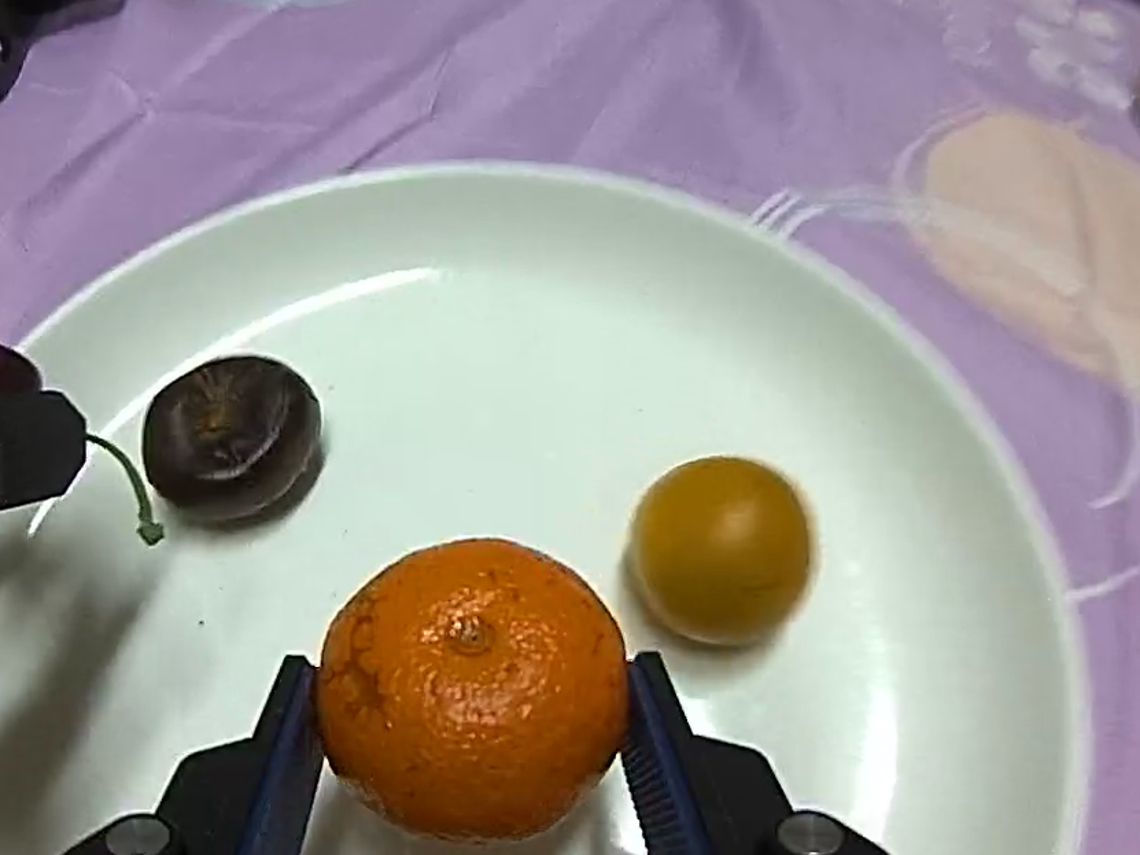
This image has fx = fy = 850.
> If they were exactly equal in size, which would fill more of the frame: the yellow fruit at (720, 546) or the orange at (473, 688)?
The orange
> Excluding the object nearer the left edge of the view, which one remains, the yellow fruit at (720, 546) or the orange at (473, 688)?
The yellow fruit
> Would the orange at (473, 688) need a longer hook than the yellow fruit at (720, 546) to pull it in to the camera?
No
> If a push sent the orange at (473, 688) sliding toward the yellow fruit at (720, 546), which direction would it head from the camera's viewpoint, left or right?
Right
